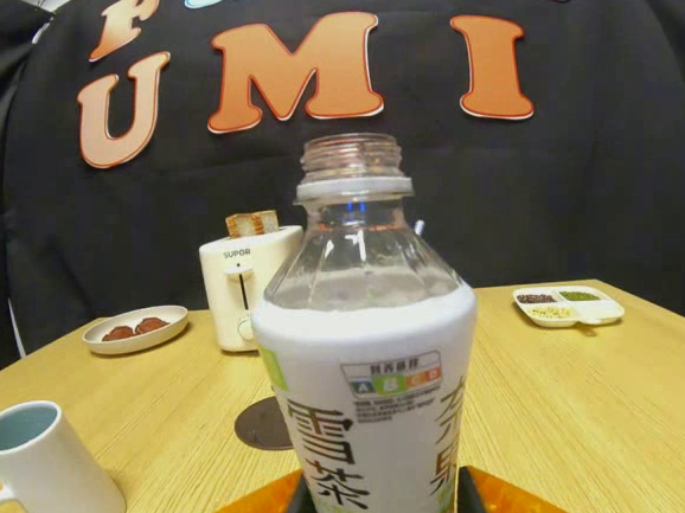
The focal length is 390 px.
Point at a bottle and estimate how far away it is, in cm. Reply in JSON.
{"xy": [364, 315], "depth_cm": 8.4}
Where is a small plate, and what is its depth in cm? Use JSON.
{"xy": [107, 345], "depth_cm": 47.1}
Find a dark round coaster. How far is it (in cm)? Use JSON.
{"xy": [260, 422], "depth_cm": 30.1}
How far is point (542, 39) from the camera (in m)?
0.568
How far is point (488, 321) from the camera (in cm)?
52.0
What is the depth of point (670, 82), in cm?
56.7
